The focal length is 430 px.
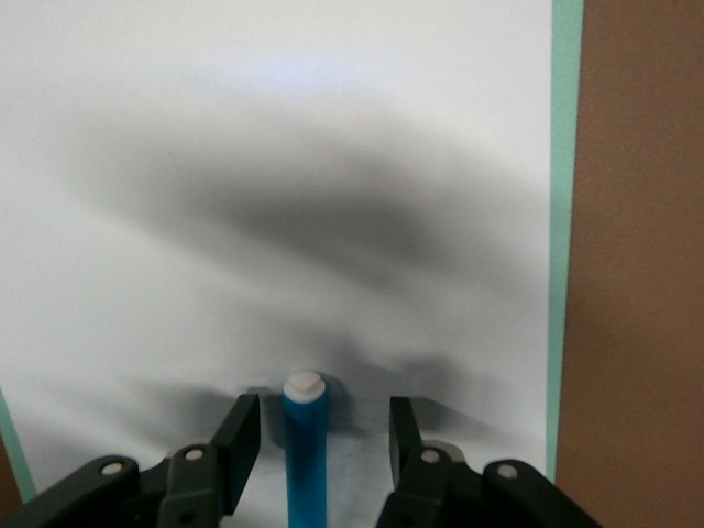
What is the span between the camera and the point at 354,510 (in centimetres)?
17.7

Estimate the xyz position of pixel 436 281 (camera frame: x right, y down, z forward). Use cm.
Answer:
(2.9, 0.5, 15.1)

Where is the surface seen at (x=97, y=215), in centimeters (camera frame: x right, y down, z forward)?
(-8.9, -1.8, 14.7)

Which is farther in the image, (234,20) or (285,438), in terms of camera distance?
(285,438)

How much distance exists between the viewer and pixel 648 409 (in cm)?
16.4

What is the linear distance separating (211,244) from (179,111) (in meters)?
0.045

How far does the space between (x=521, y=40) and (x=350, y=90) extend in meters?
0.055

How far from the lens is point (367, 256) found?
149 millimetres

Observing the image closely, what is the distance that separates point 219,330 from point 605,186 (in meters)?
0.145

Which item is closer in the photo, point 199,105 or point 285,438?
point 199,105

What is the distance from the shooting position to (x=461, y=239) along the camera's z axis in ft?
0.482

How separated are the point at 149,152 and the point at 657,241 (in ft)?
0.580

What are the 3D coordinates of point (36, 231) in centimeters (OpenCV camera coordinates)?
(-11.2, -1.2, 14.8)

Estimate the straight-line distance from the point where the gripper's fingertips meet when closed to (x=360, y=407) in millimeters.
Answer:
14

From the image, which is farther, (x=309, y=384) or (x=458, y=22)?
(x=309, y=384)

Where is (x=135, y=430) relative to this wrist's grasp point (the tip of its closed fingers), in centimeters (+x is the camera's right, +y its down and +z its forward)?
(-7.7, 0.6, 0.5)

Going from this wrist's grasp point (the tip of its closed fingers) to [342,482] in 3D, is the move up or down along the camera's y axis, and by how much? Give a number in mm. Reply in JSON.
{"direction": "down", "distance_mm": 29}

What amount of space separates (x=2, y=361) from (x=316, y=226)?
0.435ft

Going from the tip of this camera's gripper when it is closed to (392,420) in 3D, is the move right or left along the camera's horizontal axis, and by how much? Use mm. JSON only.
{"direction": "right", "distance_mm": 23}

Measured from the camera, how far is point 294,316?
15.5 cm

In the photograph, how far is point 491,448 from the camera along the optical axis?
0.168 metres

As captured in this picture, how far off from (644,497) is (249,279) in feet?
0.602

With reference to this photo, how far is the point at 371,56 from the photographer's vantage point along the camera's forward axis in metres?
0.133

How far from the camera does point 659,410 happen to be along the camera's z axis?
16.4cm

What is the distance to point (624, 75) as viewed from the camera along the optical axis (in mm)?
134
